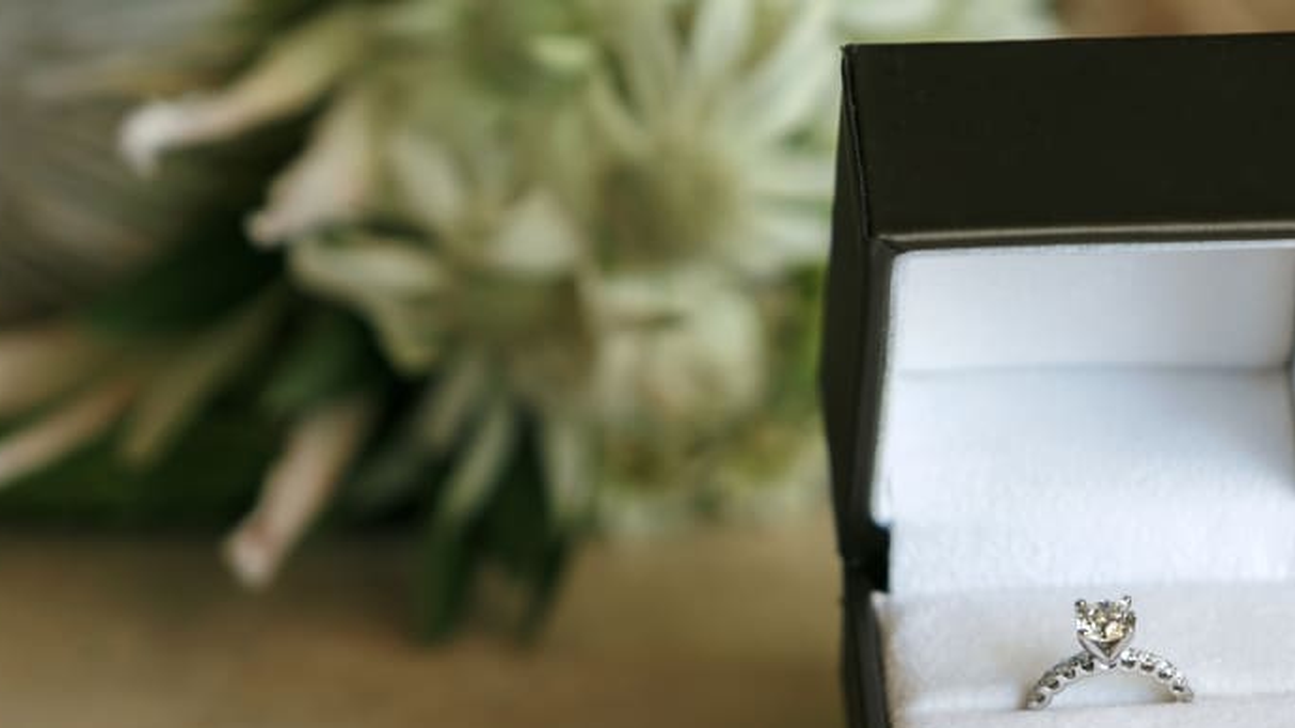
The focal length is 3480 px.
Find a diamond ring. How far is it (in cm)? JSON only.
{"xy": [1107, 655], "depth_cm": 37.9}
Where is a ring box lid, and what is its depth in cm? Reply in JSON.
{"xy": [1117, 187], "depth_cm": 36.2}
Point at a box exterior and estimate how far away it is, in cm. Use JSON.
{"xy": [1039, 192], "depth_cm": 36.2}
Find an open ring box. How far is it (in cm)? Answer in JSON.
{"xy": [1102, 463], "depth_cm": 39.8}
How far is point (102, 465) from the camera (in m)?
0.466
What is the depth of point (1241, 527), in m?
0.395
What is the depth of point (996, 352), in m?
0.406
